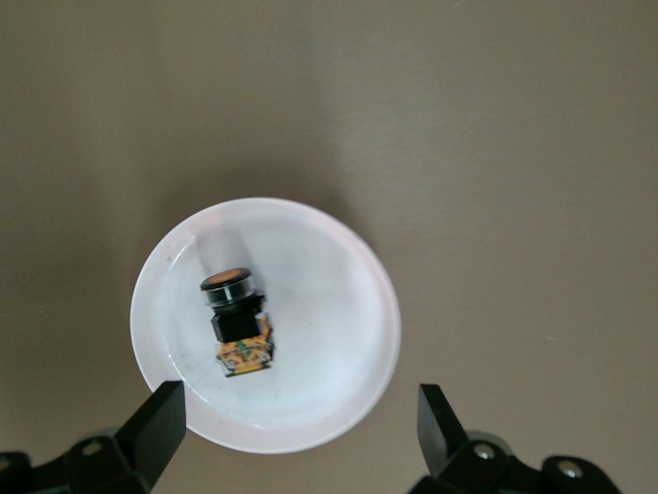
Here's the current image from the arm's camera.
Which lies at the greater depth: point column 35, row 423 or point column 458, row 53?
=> point column 35, row 423
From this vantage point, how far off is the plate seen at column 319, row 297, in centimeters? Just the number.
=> 28.3
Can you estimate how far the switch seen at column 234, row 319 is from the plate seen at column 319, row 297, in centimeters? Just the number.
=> 6.1
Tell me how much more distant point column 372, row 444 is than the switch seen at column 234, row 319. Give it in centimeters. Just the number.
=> 5.3
